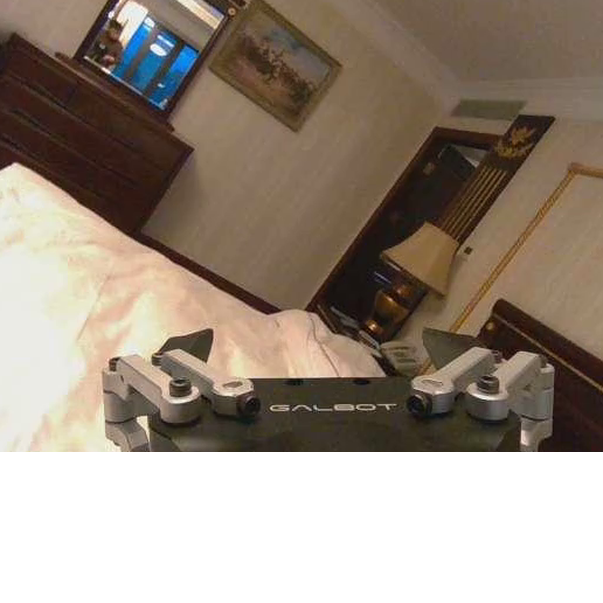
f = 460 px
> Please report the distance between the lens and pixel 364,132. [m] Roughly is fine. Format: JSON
{"answer_m": 3.6}
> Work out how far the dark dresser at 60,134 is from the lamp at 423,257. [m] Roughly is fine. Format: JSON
{"answer_m": 2.2}
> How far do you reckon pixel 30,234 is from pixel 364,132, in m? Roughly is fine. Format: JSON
{"answer_m": 2.8}
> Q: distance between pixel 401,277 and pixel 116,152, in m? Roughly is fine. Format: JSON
{"answer_m": 1.8}
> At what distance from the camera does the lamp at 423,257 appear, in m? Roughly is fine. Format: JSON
{"answer_m": 2.5}
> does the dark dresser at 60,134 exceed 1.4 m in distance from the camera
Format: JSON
{"answer": true}
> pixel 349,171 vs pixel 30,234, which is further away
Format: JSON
{"answer": "pixel 349,171"}
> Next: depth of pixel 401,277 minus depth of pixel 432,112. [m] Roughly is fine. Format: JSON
{"answer_m": -1.0}
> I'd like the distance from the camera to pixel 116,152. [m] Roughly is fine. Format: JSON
{"answer_m": 2.7}
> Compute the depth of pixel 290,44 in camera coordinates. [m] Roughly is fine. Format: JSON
{"answer_m": 3.2}
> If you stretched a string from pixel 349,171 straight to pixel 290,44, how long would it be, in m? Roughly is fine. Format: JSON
{"answer_m": 1.0}
